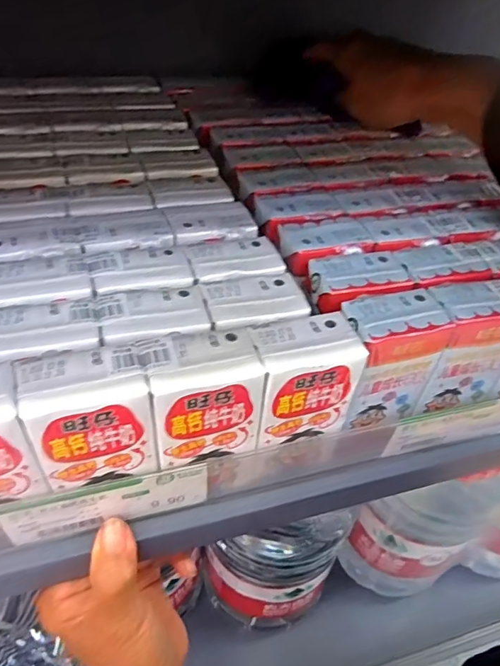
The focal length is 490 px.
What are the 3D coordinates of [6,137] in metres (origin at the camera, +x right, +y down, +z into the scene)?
(-0.165, -0.128, 0.359)

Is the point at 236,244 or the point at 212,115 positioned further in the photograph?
the point at 212,115

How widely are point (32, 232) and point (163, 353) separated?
0.384 feet

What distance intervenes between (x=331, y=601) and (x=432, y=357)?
0.494 meters

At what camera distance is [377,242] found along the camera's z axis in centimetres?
29.8

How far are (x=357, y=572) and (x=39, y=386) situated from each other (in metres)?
0.568

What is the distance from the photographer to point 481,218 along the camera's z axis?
32.8cm

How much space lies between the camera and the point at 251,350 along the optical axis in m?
0.220

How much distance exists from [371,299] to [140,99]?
0.289 meters

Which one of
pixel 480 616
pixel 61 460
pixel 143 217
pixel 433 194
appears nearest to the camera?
pixel 61 460

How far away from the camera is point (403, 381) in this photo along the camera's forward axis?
26.4 cm

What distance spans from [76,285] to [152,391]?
0.260ft

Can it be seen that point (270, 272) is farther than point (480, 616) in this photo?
No

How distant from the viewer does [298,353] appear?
0.222 meters

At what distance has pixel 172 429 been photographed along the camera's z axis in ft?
0.703

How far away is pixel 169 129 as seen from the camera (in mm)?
394

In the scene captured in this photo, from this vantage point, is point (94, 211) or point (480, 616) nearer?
point (94, 211)

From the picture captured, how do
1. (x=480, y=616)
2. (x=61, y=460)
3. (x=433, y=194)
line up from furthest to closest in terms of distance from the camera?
(x=480, y=616)
(x=433, y=194)
(x=61, y=460)

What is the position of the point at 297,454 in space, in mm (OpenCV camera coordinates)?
(26, 67, 260)

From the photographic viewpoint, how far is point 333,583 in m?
0.616

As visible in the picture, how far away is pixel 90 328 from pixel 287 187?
6.97 inches

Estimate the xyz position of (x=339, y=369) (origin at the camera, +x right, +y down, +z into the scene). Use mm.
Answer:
(41, 18, 225)

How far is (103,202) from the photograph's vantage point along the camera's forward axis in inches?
12.03
